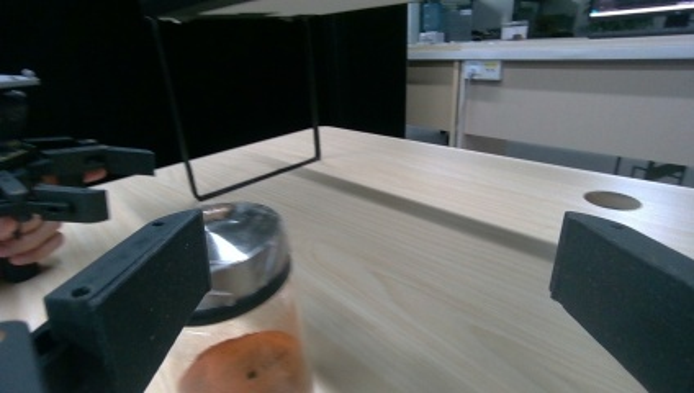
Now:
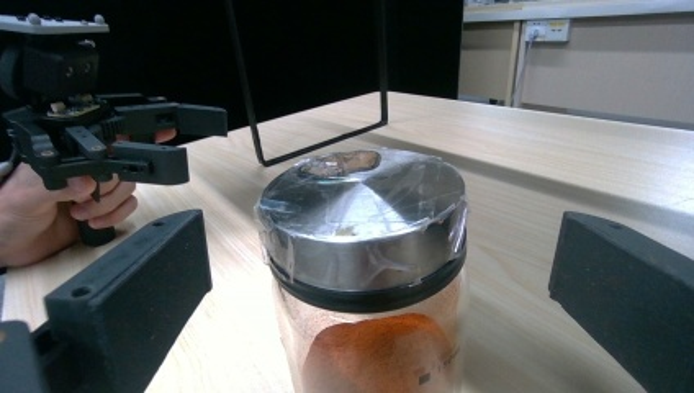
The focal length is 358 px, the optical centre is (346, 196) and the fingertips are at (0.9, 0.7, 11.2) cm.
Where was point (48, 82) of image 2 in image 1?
out of view
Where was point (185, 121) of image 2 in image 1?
[114, 163]
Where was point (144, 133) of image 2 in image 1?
[73, 173]
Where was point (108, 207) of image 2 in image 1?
[32, 244]
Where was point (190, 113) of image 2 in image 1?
[119, 155]
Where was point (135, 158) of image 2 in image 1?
[55, 199]
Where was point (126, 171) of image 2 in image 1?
[46, 211]
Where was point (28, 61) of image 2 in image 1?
out of view
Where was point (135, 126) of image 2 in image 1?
[63, 168]
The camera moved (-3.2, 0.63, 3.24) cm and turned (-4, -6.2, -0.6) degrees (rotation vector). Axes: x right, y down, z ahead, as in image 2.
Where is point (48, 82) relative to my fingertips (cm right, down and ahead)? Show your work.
Same point in image 1: out of view, so can't triangulate
Estimated depth ≈ 17.7 cm
Right of the camera ≈ -14.9 cm
Down from the camera ≈ -5.7 cm
From the fingertips = (right, down, depth) − fingertips = (-14.9, -5.7, 17.7) − (0.9, 0.7, 11.2) = (-15.8, -6.4, 6.5) cm
Would closing now pinch that exact spot? no
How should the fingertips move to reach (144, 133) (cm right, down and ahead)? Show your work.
Same point in image 1: (73, 173)
Lens distortion: small, but the shift is too small to rely on once the turn is undone
Estimated depth ≈ 22.7 cm
Right of the camera = (x − centre x) × depth ÷ focal length = (144 − 346) × 22.7 ÷ 358 = -12.8 cm
Down from the camera = (y − centre y) × depth ÷ focal length = (133 − 196) × 22.7 ÷ 358 = -4.0 cm
From the fingertips = (right, down, depth) − fingertips = (-12.8, -4.0, 22.7) − (0.9, 0.7, 11.2) = (-13.7, -4.7, 11.5) cm
Would closing now pinch that exact spot? no
